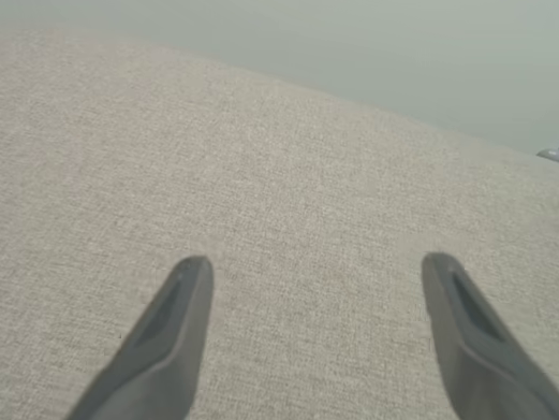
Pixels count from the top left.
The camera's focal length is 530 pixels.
> Looking at this photo, would you say pixel (x=361, y=133) is nearer to the camera than pixel (x=340, y=402)?
No.
> the depth at pixel (x=474, y=306)? A rough figure will do.
The distance from the camera to pixel (x=474, y=306) is 3 inches.
> Which is closest to the camera between pixel (x=64, y=387) and pixel (x=8, y=60)?
Weighing pixel (x=64, y=387) against pixel (x=8, y=60) for camera distance, the nearer is pixel (x=64, y=387).
> Of pixel (x=280, y=91) and pixel (x=34, y=265), which has the smaller depth?
Looking at pixel (x=280, y=91) and pixel (x=34, y=265), what sits nearer the lens is pixel (x=34, y=265).
> Using depth, how far is pixel (x=34, y=265) from pixel (x=340, y=402)? A rough figure will do.
The real-world distance between pixel (x=34, y=265) and pixel (x=340, y=402) is approximately 5 inches.
